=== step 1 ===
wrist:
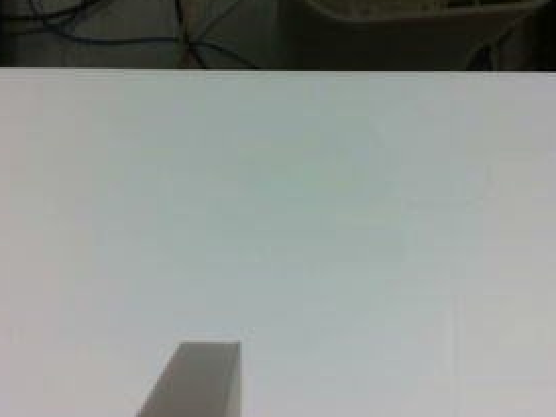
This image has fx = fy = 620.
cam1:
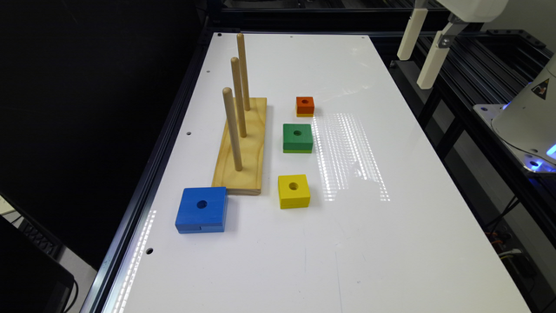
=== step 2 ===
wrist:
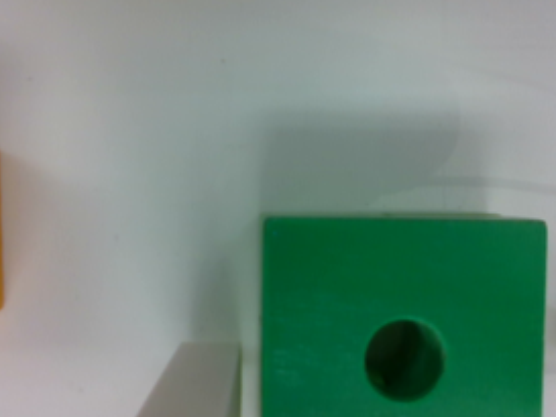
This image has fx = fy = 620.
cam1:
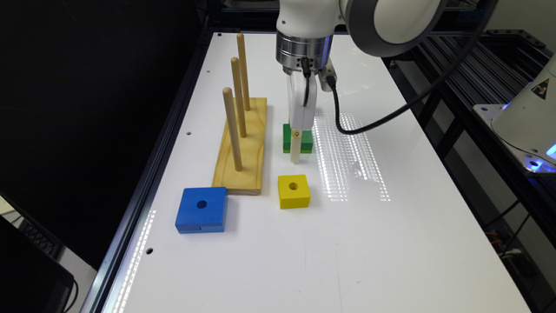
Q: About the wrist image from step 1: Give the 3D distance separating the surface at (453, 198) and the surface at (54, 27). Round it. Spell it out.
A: sixty-six centimetres
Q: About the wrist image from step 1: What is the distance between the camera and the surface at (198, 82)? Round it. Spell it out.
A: thirty-one centimetres
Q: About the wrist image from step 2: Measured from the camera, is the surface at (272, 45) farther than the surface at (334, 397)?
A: yep
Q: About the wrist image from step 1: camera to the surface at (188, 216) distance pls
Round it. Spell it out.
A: thirty-one centimetres
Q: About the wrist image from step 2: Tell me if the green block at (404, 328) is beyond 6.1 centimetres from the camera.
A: yep
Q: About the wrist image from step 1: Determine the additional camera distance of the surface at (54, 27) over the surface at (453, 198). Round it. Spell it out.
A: forty-nine centimetres
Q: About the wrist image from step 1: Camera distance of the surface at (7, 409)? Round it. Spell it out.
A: thirty-one centimetres
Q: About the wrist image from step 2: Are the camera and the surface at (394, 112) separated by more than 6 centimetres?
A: yep
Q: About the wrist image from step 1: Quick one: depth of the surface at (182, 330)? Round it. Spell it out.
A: thirty-one centimetres
